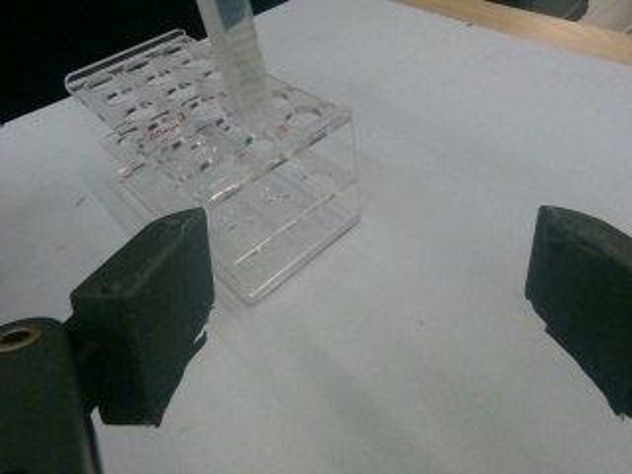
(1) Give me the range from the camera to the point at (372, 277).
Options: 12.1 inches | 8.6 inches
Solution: 8.6 inches
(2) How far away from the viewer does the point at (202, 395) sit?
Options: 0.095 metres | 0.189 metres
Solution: 0.189 metres
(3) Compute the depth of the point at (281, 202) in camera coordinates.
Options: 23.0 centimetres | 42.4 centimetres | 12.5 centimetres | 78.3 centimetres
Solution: 23.0 centimetres
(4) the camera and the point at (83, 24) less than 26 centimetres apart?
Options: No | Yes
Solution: No
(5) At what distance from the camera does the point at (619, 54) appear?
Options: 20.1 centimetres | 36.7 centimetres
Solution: 36.7 centimetres
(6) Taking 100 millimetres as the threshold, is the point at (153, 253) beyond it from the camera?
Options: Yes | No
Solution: No
